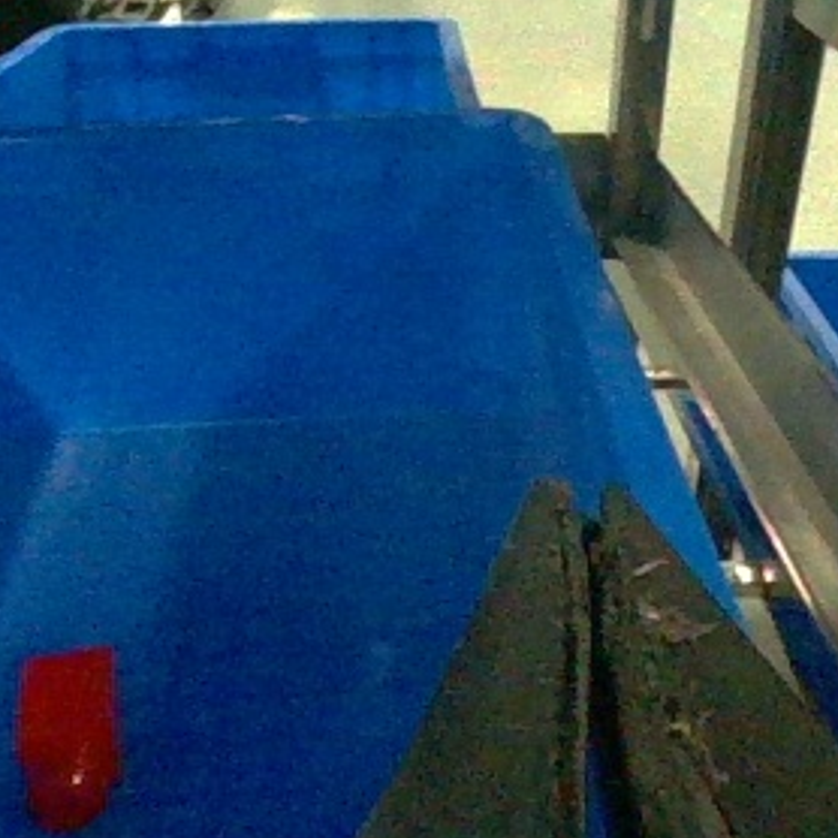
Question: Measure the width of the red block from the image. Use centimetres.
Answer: Close to 3.3 cm.

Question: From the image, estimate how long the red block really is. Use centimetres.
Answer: I'd guess 5.7 cm.

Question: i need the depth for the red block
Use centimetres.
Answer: The red block sits about 39.7 cm away.

